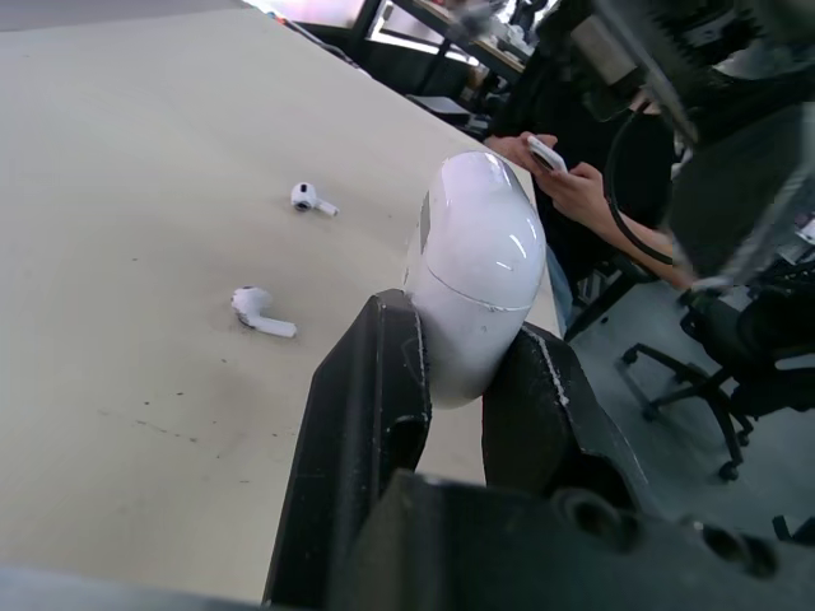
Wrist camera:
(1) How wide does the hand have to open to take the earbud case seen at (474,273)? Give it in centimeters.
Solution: 2.1 cm
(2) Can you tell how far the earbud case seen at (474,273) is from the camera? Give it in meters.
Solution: 0.075 m
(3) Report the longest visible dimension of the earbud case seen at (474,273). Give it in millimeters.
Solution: 44 mm
